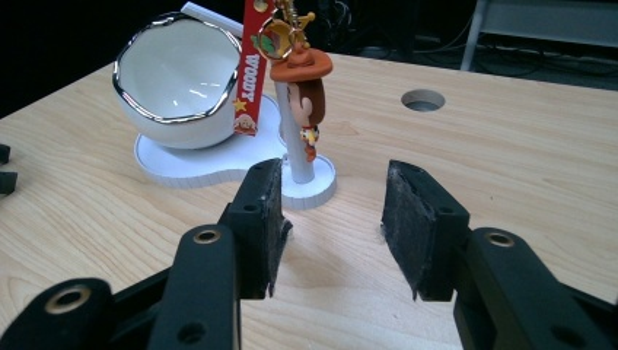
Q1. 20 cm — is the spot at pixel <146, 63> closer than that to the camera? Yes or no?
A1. No

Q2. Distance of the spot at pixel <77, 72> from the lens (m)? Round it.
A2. 0.94 m.

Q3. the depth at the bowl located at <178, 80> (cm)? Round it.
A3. The bowl located at <178, 80> sits about 35 cm away.

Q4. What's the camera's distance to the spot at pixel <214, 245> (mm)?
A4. Estimated at 66 mm.

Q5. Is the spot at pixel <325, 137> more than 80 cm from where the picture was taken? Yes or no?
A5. No

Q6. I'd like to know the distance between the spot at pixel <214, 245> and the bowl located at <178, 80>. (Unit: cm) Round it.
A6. Close to 34 cm.

